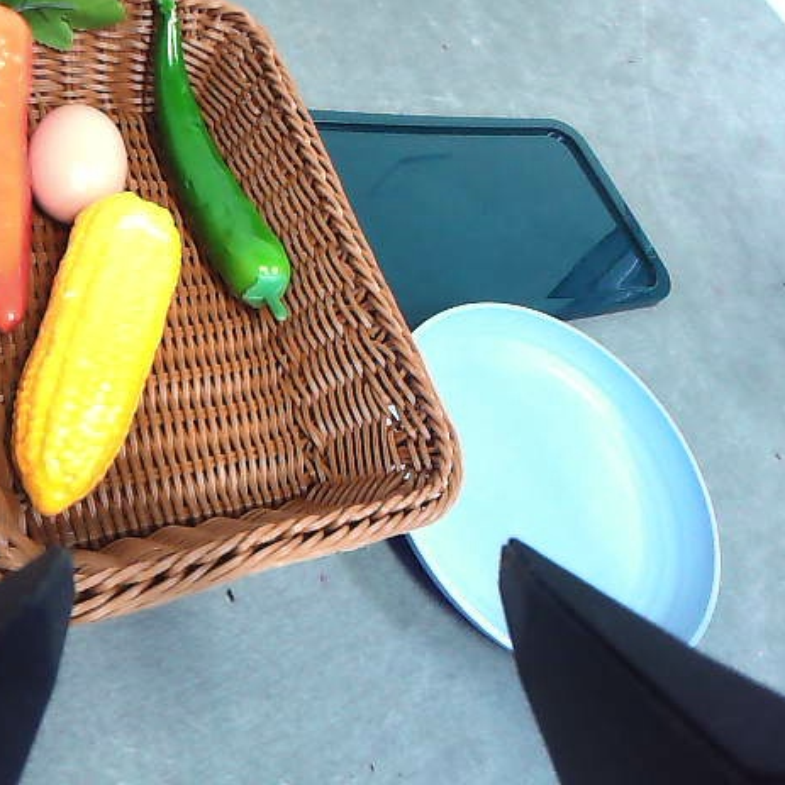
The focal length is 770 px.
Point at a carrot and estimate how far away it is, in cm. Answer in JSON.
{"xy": [7, 9], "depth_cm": 33.2}
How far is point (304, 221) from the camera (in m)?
0.374
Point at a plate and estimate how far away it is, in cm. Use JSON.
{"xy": [579, 463], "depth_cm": 43.1}
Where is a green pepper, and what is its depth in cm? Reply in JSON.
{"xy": [244, 250], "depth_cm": 35.4}
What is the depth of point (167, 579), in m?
0.246
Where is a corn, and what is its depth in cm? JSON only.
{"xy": [90, 361], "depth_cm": 28.1}
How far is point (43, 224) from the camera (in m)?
0.355
